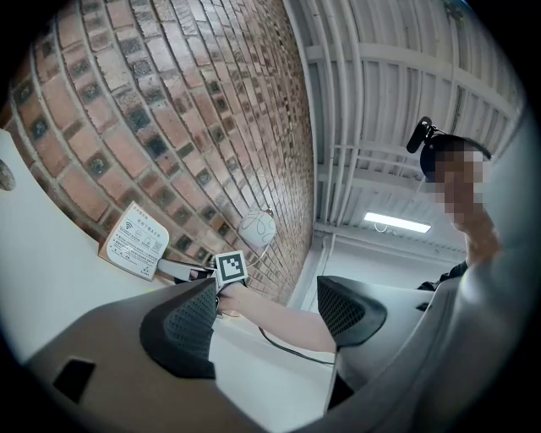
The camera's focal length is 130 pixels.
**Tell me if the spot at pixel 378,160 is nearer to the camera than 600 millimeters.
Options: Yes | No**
No

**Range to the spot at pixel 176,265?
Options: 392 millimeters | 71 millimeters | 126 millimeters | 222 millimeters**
222 millimeters

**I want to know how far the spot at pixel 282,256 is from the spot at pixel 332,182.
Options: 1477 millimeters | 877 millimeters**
1477 millimeters

